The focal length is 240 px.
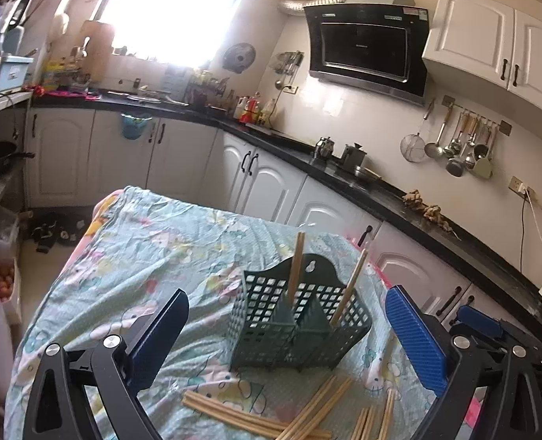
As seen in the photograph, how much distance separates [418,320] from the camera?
3.13 inches

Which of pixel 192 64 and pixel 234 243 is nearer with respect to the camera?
pixel 234 243

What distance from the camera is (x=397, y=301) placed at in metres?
0.097

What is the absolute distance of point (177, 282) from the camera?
39.0 cm

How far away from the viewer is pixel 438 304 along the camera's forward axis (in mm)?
634

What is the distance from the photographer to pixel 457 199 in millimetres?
990

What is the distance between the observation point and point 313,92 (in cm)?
165.2

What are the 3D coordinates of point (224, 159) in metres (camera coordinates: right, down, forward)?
(-0.291, -0.381, 1.482)

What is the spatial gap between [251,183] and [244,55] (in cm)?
134.7

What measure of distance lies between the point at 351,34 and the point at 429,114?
0.690m

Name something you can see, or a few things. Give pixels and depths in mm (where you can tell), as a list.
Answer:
- light blue cartoon-print cloth (134, 259): 393 mm
- dark green slotted utensil basket (300, 322)

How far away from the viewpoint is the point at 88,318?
9.56 inches

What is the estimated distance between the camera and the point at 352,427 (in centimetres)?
22.8

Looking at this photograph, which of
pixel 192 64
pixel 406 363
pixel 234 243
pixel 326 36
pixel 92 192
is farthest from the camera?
pixel 192 64

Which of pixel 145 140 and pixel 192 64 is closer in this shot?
pixel 145 140

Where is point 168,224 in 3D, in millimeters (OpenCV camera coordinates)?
(-238, 10, 530)

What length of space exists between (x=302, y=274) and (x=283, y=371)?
14.9 centimetres

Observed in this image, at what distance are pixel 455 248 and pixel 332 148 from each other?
2.943ft
